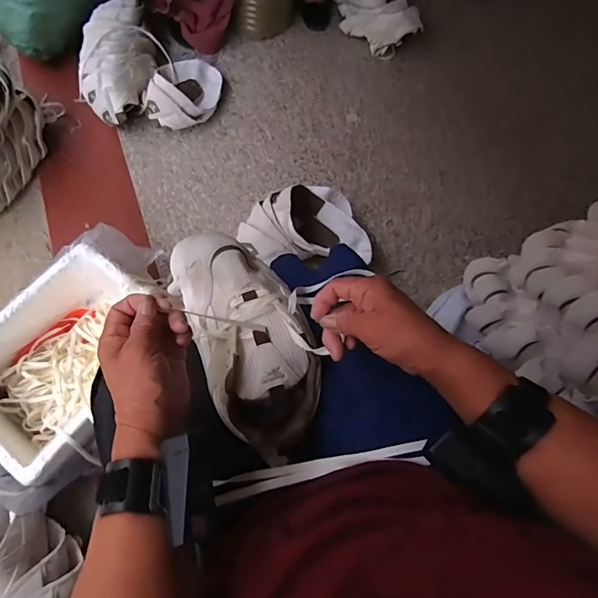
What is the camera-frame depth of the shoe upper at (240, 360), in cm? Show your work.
Edges: (193, 235), (283, 462)
Actual size across the view ≈ 27.1 cm
Apparent size = √((283 - 193)² + (462 - 235)²) = 244 px
Focal length ≈ 430 px
Distance = focal length × actual size / apparent size = 430 × 27.1 / 244 = 47.8 cm
